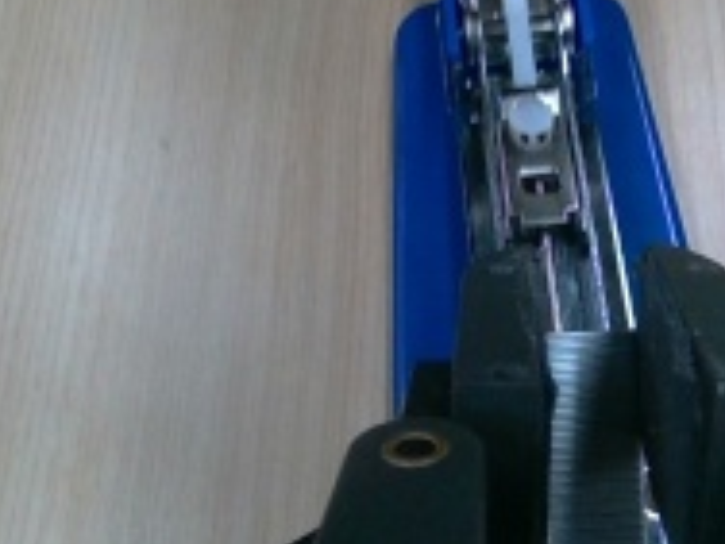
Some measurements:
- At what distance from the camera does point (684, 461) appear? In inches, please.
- 3.0 in.
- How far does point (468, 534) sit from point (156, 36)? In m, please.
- 0.161 m.
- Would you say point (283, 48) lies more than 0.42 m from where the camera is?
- Nope.
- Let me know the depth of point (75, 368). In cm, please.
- 17.0 cm.
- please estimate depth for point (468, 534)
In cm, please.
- 6.0 cm.
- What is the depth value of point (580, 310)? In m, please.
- 0.117 m.
